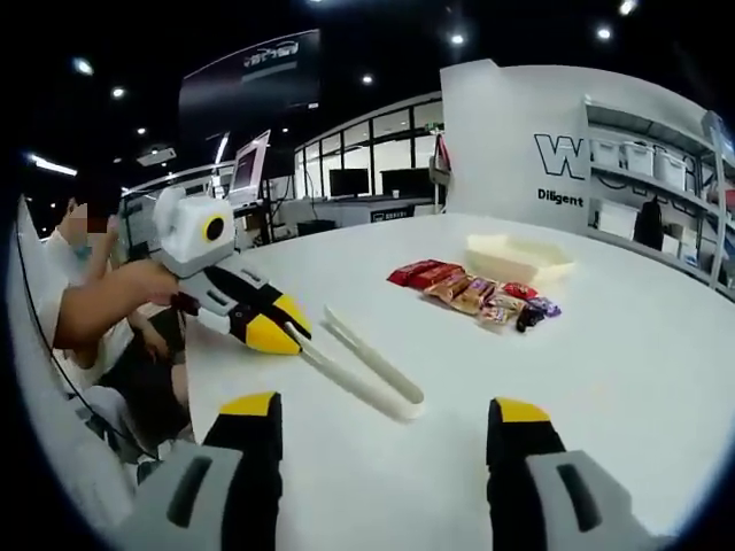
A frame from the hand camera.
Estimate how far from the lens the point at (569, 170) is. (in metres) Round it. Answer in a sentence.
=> The point at (569, 170) sits about 2.1 meters away.
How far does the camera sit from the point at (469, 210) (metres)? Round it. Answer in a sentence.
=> The depth is 3.2 meters.
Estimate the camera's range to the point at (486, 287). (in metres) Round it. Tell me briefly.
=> Around 0.3 meters.
